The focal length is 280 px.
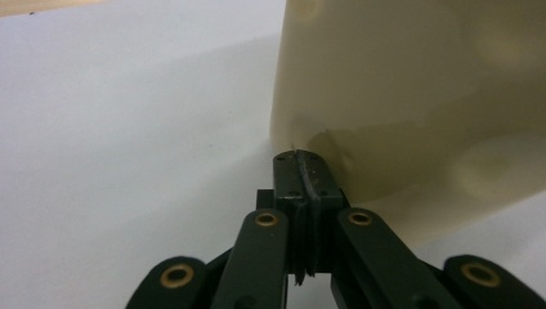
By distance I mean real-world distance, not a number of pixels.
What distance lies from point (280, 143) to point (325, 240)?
0.234 ft

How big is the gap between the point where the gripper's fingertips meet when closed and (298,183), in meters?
0.026

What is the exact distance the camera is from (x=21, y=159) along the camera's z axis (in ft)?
0.442

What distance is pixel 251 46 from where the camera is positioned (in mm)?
197

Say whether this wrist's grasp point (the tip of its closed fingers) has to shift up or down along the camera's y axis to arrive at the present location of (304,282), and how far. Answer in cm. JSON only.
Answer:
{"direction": "down", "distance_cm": 4.0}

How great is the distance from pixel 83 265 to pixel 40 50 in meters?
0.145

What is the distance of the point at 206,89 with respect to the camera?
0.171 meters

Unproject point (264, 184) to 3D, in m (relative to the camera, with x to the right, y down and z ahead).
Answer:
(-0.004, 0.015, 0.140)

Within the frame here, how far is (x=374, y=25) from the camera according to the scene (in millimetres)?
66

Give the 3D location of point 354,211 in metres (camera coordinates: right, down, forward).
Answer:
(0.022, 0.015, 0.075)

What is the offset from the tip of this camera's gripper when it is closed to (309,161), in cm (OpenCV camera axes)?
(0.3, -0.5, -1.5)

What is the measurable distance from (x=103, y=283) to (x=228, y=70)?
0.134m

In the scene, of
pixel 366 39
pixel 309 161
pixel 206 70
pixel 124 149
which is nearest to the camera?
pixel 366 39

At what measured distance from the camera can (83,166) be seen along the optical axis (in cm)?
13.6

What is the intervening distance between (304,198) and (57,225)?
0.111m

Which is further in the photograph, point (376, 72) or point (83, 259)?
point (83, 259)

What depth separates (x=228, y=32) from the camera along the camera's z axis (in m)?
0.202

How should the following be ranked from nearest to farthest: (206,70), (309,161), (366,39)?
(366,39), (309,161), (206,70)

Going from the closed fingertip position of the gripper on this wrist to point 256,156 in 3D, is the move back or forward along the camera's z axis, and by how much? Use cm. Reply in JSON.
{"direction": "forward", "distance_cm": 3.5}

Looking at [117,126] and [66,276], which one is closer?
[66,276]

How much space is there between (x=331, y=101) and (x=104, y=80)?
0.481 ft

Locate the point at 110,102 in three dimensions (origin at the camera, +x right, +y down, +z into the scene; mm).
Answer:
(-93, -30, 158)

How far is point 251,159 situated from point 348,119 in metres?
0.072

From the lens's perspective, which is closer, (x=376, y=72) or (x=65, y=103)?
(x=376, y=72)

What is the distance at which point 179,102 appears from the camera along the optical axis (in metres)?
0.163

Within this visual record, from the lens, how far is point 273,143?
152 millimetres

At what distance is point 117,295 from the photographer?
0.108 meters
